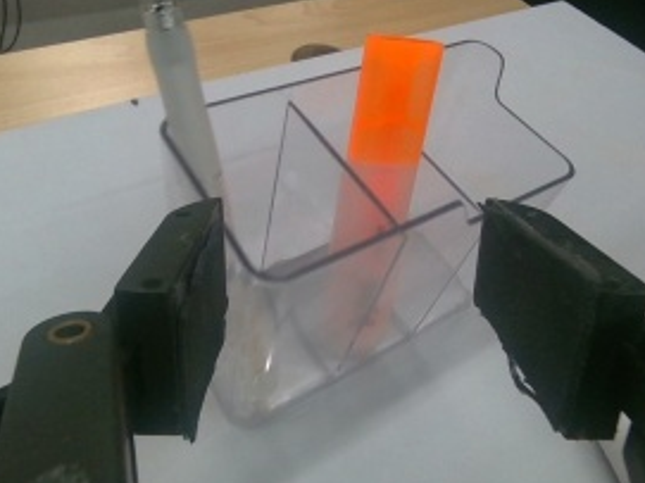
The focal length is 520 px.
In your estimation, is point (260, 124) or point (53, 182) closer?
point (260, 124)

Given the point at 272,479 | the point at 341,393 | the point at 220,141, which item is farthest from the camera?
the point at 341,393

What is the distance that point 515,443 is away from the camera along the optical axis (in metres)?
0.208

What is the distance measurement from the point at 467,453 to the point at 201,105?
0.161 metres

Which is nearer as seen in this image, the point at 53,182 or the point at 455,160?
the point at 455,160

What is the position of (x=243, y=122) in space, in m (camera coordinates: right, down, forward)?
(-0.024, -0.036, 0.156)

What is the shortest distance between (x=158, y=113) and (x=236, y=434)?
0.185 metres

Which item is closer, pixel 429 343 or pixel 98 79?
pixel 429 343

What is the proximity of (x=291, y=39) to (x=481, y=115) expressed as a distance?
9.47 inches

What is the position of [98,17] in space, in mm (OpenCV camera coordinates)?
(-676, -676, 1511)

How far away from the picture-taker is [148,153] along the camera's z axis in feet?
0.880

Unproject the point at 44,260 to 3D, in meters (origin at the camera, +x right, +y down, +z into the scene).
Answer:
(-0.121, 0.008, 0.219)

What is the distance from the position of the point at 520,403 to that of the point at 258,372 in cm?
11.9

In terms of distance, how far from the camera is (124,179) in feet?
0.837

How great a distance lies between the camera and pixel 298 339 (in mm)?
152

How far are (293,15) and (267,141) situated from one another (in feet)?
0.975

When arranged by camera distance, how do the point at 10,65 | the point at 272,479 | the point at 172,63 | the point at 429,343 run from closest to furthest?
the point at 172,63
the point at 272,479
the point at 429,343
the point at 10,65

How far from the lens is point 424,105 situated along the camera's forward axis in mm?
165

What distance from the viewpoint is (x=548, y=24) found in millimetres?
438

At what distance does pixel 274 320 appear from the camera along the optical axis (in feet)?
0.425

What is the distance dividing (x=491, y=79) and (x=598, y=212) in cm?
15.0

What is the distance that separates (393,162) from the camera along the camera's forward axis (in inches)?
6.81

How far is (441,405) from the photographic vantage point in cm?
21.2
